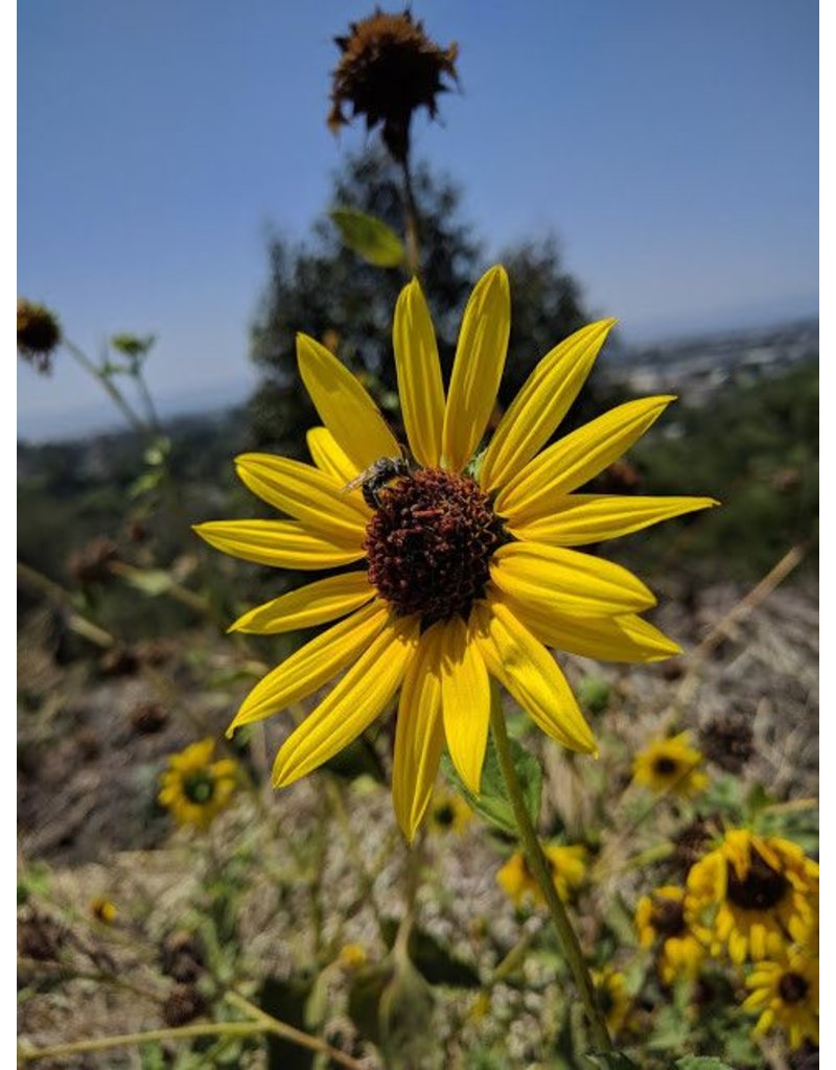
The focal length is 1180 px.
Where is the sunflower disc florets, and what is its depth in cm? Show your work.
Location: (433, 544)
Endpoints: (424, 623), (443, 471)
Span in pixels = sqrt((443 - 424)**2 + (623 - 471)**2) = 153 px
Actual span ~ 2.6 cm
Depth = focal length * actual span / span in pixels = 1180 * 2.6 / 153 = 20.1 cm
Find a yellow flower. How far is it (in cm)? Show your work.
Location: (445, 550)
Endpoints: (398, 819), (505, 276)
Span in pixels = sqrt((505 - 398)**2 + (819 - 276)**2) = 553 px
Actual span ~ 9.0 cm
Depth = focal length * actual span / span in pixels = 1180 * 9.0 / 553 = 19.2 cm
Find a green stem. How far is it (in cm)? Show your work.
Location: (544, 881)
Endpoints: (493, 692), (606, 1051)
Span in pixels = sqrt((606 - 493)**2 + (1051 - 692)**2) = 376 px
Actual span ~ 5.6 cm
Depth = focal length * actual span / span in pixels = 1180 * 5.6 / 376 = 17.6 cm
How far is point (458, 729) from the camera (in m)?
0.175
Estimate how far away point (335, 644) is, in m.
0.196
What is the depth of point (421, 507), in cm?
20.1
